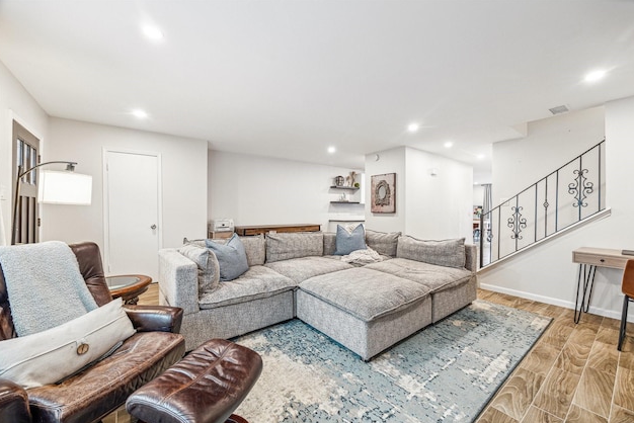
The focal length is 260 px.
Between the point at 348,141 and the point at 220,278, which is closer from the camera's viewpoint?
the point at 220,278

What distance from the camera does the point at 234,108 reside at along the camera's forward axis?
3.10 m

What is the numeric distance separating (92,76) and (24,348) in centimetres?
230

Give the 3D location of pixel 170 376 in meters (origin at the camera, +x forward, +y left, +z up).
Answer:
(1.22, 0.69, -0.78)

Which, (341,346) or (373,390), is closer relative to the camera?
(373,390)

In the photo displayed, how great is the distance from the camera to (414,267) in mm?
3123

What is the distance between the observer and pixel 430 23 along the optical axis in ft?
5.37

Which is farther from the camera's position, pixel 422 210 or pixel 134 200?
pixel 422 210

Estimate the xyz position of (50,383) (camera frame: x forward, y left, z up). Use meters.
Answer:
(1.18, 1.20, -0.78)

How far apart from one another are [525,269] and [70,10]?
17.2 ft

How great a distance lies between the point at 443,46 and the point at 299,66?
1093 millimetres

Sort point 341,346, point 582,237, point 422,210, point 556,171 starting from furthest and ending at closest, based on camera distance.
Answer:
point 422,210 → point 556,171 → point 582,237 → point 341,346

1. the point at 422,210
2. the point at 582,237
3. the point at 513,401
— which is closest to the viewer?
the point at 513,401

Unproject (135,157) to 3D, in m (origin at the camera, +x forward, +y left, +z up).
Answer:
(3.99, 2.77, 0.83)

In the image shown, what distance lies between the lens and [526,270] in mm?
3582

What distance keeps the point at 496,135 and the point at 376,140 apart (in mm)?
1826

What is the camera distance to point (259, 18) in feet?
5.32

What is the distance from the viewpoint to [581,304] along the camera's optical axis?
9.56 ft

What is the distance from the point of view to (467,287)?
3059 mm

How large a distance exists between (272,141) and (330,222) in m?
3.27

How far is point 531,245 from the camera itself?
353cm

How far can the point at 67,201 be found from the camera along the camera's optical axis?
6.95ft

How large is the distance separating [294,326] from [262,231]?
3212 millimetres
